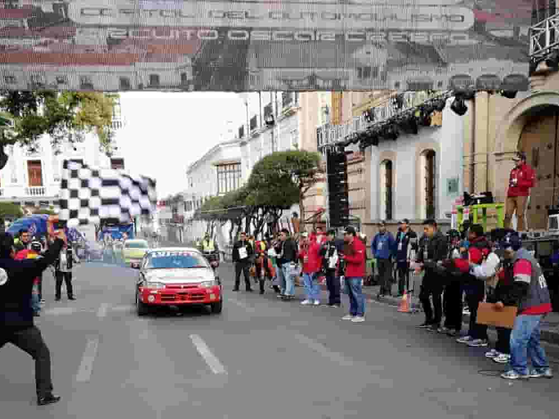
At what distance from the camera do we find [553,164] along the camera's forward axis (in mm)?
14595

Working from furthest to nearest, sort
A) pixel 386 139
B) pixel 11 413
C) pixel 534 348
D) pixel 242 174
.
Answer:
pixel 242 174
pixel 386 139
pixel 534 348
pixel 11 413

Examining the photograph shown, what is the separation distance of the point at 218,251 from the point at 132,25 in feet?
65.7

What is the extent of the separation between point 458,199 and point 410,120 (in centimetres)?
440

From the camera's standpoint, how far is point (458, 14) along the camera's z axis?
32.6ft

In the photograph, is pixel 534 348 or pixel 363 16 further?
pixel 363 16

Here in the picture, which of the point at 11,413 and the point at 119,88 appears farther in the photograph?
the point at 119,88

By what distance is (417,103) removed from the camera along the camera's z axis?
17813 millimetres

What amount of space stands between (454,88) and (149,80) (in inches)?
223

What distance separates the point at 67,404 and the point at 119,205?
2112 millimetres

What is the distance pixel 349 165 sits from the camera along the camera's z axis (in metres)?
28.4

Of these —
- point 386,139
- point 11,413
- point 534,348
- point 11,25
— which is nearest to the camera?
point 11,413

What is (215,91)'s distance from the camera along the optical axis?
975 cm

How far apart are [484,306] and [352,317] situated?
388cm

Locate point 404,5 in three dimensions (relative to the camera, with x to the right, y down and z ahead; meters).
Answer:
(2.29, -3.74, 9.63)

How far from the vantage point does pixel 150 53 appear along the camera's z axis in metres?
9.28

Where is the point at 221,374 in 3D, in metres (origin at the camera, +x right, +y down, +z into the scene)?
(-0.70, 2.01, 6.44)

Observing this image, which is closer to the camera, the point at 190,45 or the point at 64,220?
the point at 64,220

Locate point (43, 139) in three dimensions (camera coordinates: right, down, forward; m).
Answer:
(-20.22, -5.98, 45.62)

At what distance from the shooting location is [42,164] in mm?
48112

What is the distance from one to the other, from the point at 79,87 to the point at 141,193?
14.7 ft

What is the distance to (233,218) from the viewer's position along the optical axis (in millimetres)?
33912

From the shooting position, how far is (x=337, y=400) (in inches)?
213
